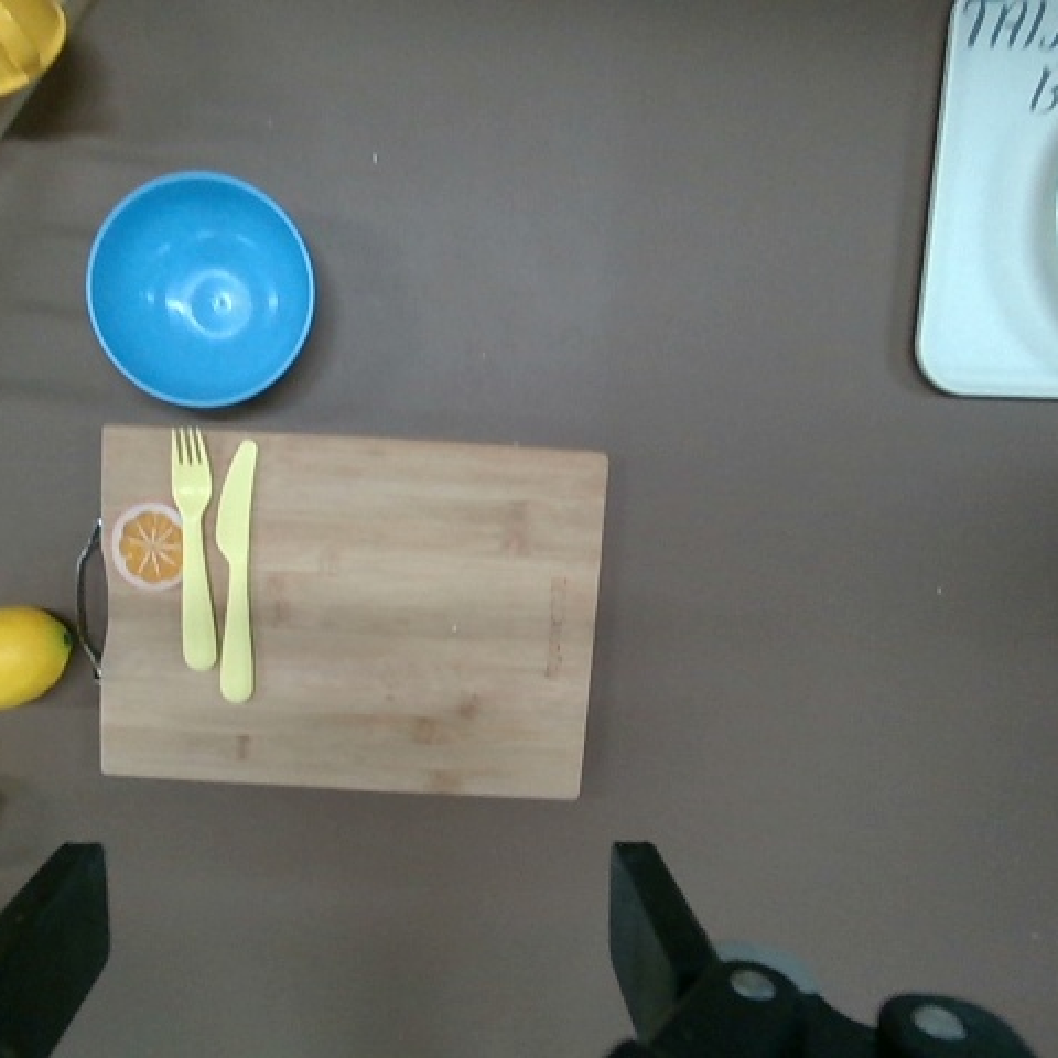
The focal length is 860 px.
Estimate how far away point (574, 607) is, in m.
0.57
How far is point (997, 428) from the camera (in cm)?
56.9
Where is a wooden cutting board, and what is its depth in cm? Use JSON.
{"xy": [424, 574], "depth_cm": 56.5}
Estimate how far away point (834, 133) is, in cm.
54.6
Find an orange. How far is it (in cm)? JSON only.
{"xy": [146, 538], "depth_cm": 55.6}
